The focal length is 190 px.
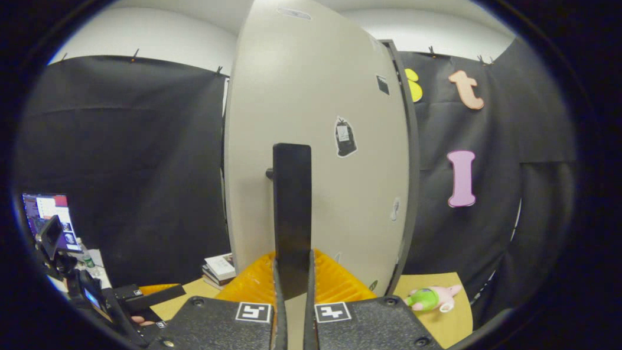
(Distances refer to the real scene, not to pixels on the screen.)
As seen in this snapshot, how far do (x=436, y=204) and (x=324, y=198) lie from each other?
2.261 ft

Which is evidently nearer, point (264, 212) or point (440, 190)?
point (264, 212)

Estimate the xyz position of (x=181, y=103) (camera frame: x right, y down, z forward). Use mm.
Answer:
(-435, -284, 489)

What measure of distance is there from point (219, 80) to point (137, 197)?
572mm

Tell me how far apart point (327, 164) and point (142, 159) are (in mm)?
547

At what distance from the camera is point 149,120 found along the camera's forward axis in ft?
1.297

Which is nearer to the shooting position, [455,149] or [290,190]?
[290,190]

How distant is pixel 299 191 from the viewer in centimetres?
12.4

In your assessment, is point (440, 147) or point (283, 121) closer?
point (283, 121)

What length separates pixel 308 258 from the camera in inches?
5.12

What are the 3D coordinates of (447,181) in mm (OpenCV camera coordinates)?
(545, 24, 609)

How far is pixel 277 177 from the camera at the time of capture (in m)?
0.118

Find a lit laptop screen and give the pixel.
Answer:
(47, 213)

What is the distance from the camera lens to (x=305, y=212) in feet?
0.414

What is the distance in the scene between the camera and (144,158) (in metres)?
0.391

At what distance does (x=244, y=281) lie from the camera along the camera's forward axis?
0.088 meters

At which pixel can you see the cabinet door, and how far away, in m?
(322, 138), 0.159 m

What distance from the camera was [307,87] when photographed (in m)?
0.155

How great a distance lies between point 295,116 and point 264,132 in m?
0.032
